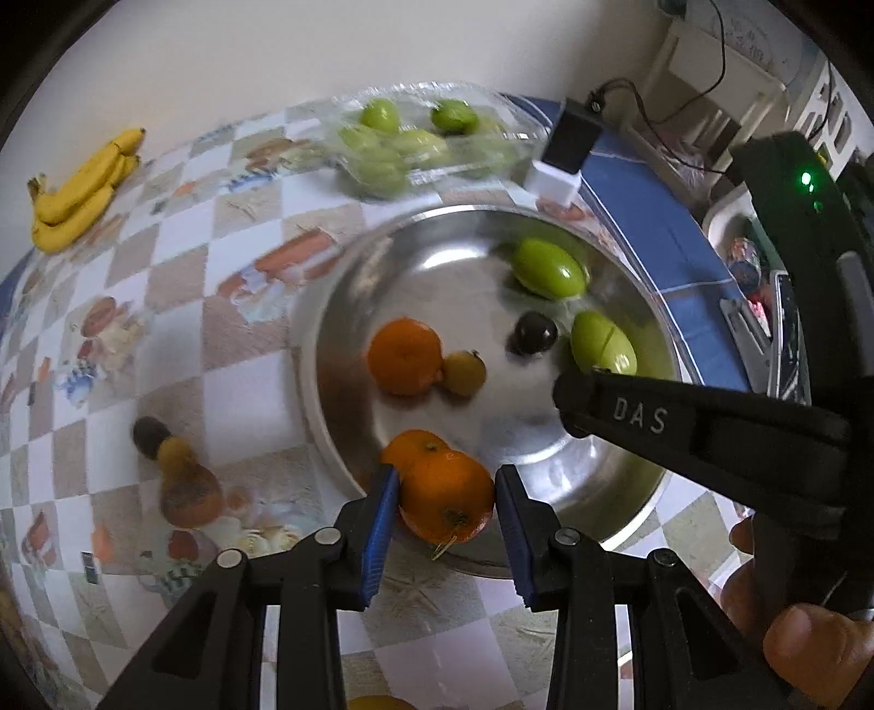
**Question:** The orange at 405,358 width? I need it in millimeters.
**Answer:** 39

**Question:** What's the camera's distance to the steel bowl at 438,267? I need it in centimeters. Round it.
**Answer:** 22

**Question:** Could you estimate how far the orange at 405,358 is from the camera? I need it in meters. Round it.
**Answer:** 0.17

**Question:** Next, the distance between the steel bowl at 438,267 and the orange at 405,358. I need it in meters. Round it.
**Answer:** 0.09

